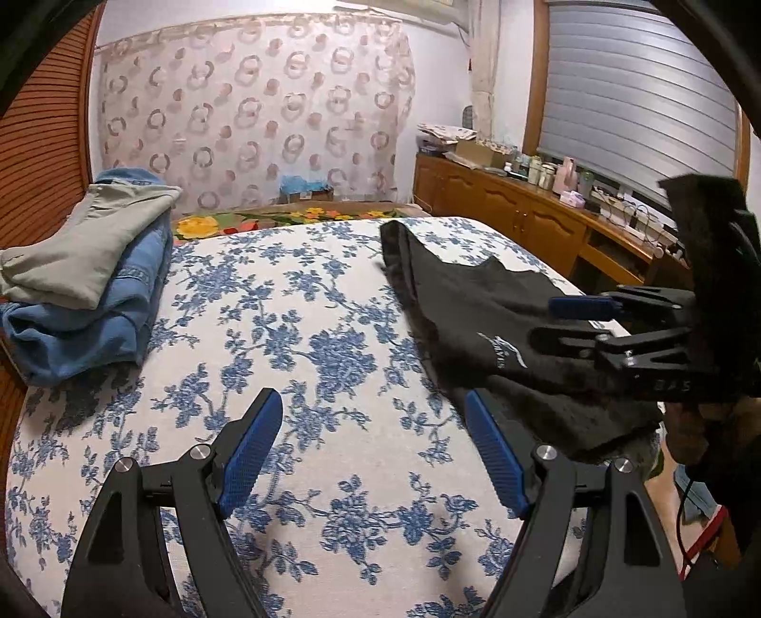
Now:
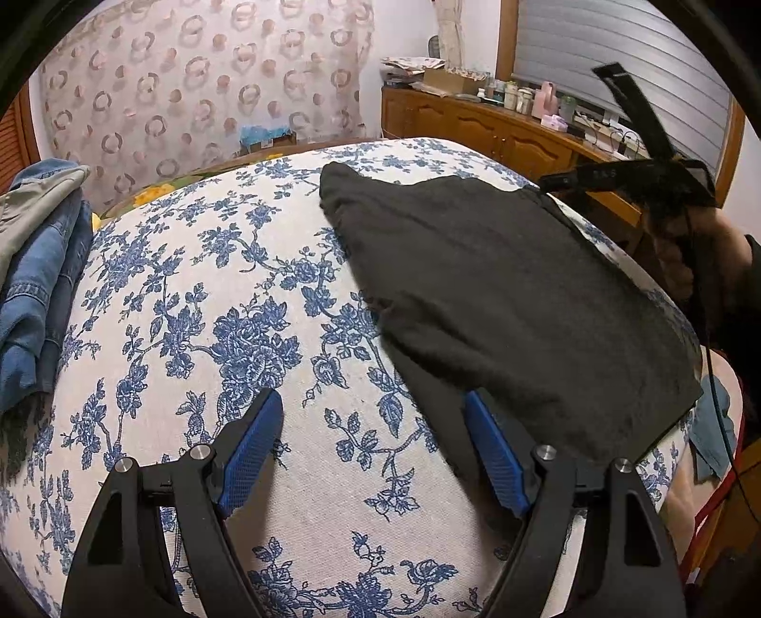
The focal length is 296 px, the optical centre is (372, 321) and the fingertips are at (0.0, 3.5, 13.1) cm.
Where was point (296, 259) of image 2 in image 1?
[368, 305]
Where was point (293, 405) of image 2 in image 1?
[370, 394]
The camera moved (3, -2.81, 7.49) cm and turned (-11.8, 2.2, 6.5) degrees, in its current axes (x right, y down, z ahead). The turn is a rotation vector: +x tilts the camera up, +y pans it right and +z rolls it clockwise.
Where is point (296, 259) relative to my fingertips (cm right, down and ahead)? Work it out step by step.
Match in image 1: (368, 305)
Lens distortion: small
With the camera's turn undone = (368, 305) rotated by (11.8, -2.2, -6.5) degrees = (351, 244)
Shift in x = 351 - 296 = 55 px
Pixels from centre = 351 - 372 = -21 px
Depth = (focal length * move right - pixels from centre * move ahead) / shift = (296 * 3 - (-21) * 7.49) / 55 = (888 - (-157.29)) / 55 = 1045.29 / 55 = 19.0 cm
Right of the camera: about -5.1 cm
Down from the camera: about -4.1 cm
From the fingertips = (right, down, depth) - fingertips = (-5.1, -4.1, 19.0) - (0.0, 3.5, 13.1) = (-5.1, -7.6, 5.9) cm
Between the fingers? no
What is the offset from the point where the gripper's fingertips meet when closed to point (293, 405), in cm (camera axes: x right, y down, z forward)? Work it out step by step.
Match in image 1: (370, 394)
Lens distortion: small
With the camera's turn undone = (370, 394) rotated by (11.8, -2.2, -6.5) degrees = (363, 332)
Shift in y = 332 - 405 = -73 px
Pixels from centre = 332 - 321 = 11 px
Depth = (focal length * move down - pixels from centre * move ahead) / shift = (296 * (-2.81) - 11 * 7.49) / (-73) = (-831.76 - 82.39) / (-73) = -914.15 / (-73) = 12.5 cm
Right of the camera: about -3.6 cm
Down from the camera: about 3.8 cm
From the fingertips = (right, down, depth) - fingertips = (-3.6, 3.8, 12.5) - (0.0, 3.5, 13.1) = (-3.6, 0.3, -0.6) cm
Between the fingers? maybe
